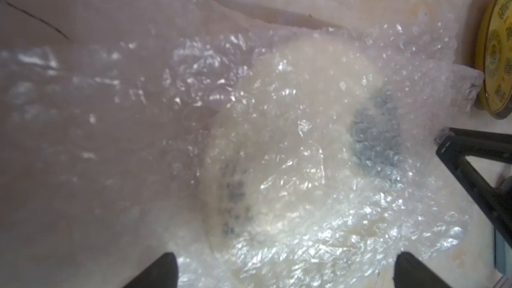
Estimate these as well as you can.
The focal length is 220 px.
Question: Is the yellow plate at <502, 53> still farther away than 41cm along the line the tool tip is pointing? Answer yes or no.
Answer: no

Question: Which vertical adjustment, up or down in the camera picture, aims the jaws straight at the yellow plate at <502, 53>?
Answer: up

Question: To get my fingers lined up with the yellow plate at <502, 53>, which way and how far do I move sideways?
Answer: right 28.6cm

